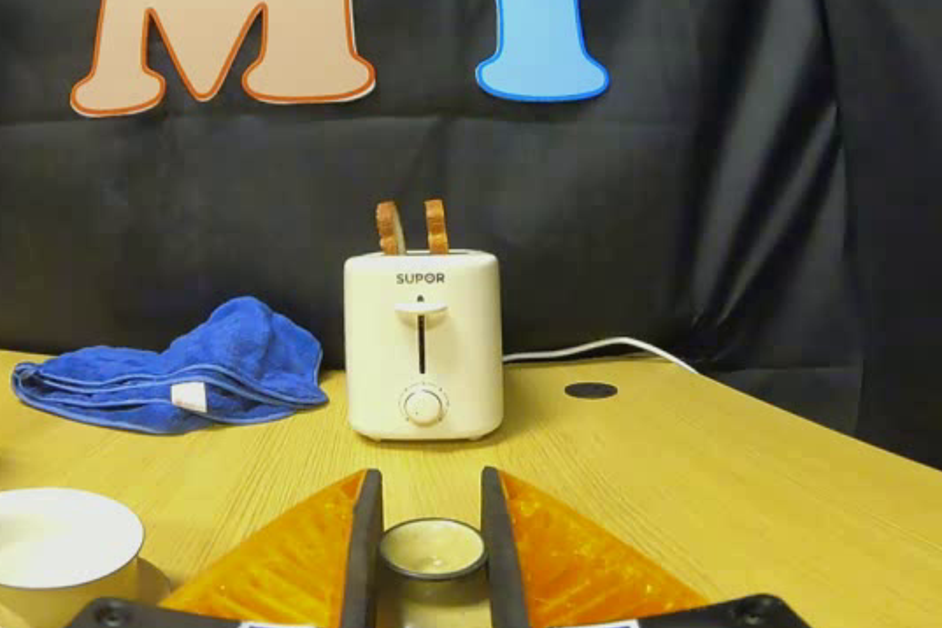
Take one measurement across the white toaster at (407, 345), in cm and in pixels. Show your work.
True span ≈ 12.9 cm
Edge pixels: (346, 347), (500, 343)
Span in the image = sqrt((500 - 346)^2 + (347 - 343)^2) = 154 px
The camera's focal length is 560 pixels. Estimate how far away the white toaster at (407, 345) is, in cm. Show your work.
Distance from the camera = focal length * true span / span in the image = 560 * 12.9 / 154 = 46.9 cm
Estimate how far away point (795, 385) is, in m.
0.62
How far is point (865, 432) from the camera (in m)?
0.53
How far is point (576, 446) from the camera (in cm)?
42.8
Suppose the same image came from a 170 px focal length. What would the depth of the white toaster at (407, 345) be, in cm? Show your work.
Distance from the camera = focal length * true span / span in the image = 170 * 12.9 / 154 = 14.2 cm
